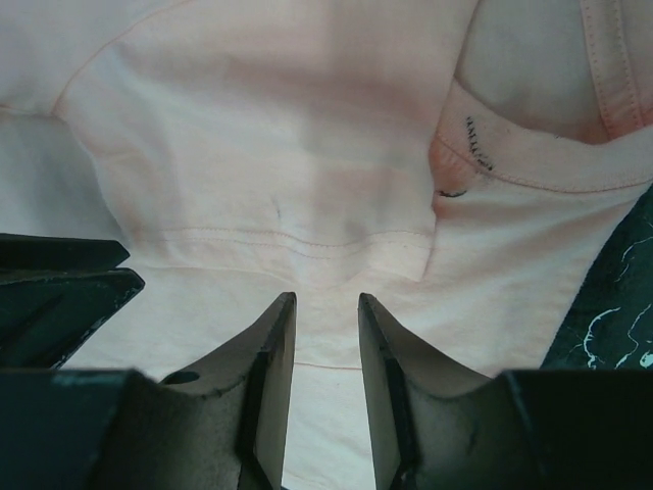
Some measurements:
Question: camera to pixel (268, 428) distance pls
Answer: 86 millimeters.

Question: Distance of the stitched hem located at (296, 239) from the lens?
Answer: 200 millimeters.

Question: How far is pixel (268, 428) to the stitched hem located at (296, 239)?
Answer: 123 millimeters.

Question: Quick one: depth of pixel (552, 84)?
Answer: 138 millimeters.

Question: What is the Euclidean distance between pixel (538, 149) and pixel (170, 315)?
Answer: 233 millimeters.

Question: Is pixel (631, 32) at a shallower depth than pixel (308, 358)?
Answer: Yes.

